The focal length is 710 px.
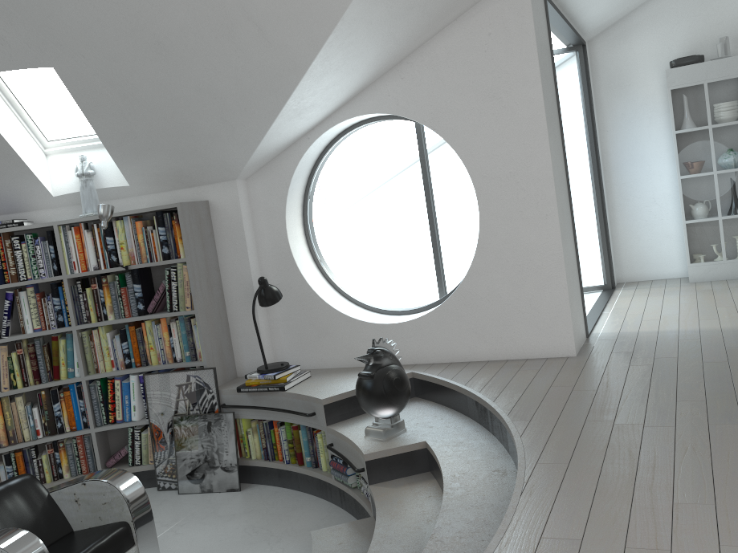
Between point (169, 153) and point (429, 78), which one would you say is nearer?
point (429, 78)

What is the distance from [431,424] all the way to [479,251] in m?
1.21

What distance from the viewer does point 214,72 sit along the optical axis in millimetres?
4145

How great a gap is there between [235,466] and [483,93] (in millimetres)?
3053

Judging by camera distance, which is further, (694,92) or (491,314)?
(694,92)

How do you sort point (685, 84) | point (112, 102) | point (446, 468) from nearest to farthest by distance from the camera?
1. point (446, 468)
2. point (112, 102)
3. point (685, 84)

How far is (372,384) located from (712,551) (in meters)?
2.16

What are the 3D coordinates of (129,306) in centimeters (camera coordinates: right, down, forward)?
(-176, 22, 529)

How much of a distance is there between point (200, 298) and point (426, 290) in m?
20.3

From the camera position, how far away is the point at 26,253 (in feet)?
17.0

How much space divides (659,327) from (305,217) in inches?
107

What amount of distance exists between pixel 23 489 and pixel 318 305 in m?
2.26

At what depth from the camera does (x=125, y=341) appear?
5.33 m

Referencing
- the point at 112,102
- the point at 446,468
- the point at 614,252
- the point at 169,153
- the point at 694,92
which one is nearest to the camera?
the point at 446,468

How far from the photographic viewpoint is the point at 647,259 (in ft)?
23.3

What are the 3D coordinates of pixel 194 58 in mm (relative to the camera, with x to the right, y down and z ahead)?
(-991, -1243, 4047)

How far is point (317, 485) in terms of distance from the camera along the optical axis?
184 inches

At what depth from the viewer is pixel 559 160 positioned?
4.70 m

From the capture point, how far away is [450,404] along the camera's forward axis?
4425 millimetres

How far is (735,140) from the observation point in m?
26.0

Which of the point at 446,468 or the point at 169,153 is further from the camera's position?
the point at 169,153

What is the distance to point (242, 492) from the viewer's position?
4995mm

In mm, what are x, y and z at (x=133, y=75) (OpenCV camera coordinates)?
(-1398, -1199, 4238)
